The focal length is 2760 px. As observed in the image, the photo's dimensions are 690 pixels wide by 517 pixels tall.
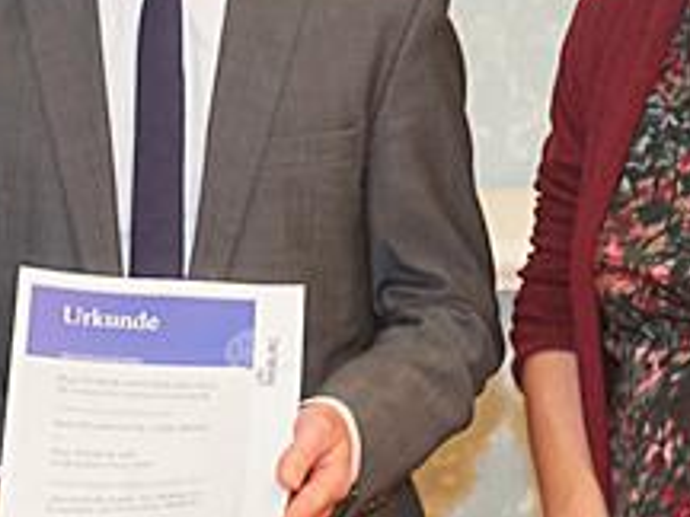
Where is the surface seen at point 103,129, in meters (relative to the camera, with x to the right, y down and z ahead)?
(-0.22, -0.12, 2.50)

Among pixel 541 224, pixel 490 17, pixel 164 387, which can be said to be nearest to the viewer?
pixel 164 387

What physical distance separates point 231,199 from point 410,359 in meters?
0.22

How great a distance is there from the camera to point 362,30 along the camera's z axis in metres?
2.54

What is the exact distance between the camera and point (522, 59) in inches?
156

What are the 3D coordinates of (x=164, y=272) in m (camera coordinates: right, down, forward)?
(-0.16, 0.01, 2.48)

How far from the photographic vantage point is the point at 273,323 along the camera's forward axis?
234 centimetres

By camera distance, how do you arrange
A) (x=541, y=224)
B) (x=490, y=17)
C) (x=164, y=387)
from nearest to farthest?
(x=164, y=387)
(x=541, y=224)
(x=490, y=17)

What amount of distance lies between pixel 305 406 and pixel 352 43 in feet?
1.14

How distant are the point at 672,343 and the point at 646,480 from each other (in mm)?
129

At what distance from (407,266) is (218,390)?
0.95ft

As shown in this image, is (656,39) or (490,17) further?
(490,17)

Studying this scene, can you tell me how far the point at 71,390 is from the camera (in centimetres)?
232

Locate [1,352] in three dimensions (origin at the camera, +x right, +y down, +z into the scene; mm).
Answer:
(-317, 87, 2541)

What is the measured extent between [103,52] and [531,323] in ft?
1.71

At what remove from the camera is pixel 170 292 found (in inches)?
91.0

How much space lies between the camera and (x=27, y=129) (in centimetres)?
250

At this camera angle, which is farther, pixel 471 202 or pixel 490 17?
pixel 490 17

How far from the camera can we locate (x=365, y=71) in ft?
8.31

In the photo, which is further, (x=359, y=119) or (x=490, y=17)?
(x=490, y=17)

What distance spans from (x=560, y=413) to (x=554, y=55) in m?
1.36

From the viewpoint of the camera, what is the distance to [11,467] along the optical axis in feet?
7.59

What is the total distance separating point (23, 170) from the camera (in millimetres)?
2500
